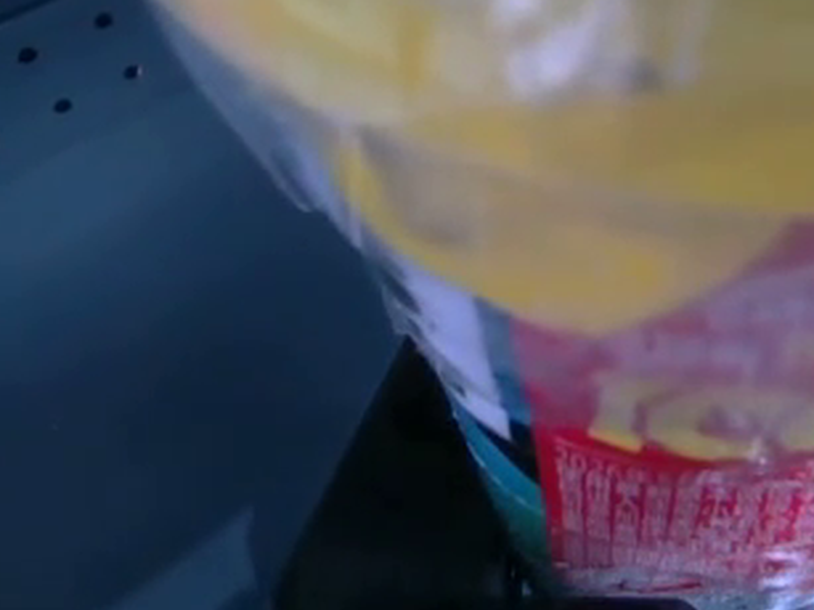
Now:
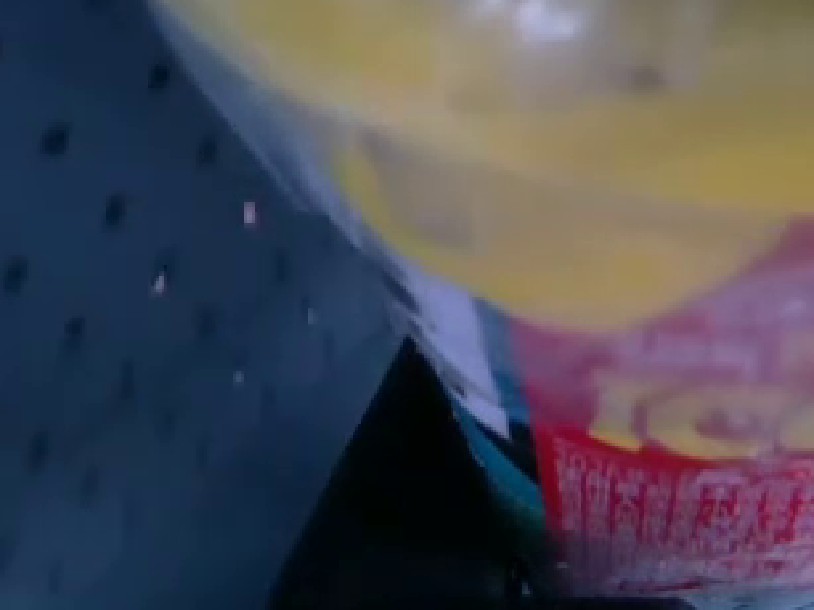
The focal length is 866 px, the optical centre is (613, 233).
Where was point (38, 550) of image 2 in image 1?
[57, 62]
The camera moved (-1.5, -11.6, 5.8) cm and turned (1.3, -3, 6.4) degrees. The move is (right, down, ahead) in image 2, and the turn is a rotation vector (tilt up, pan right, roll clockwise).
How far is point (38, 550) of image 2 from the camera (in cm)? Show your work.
Same point in image 1: (57, 62)
Lens distortion: too large to triangulate
Estimated depth ≈ 23.2 cm
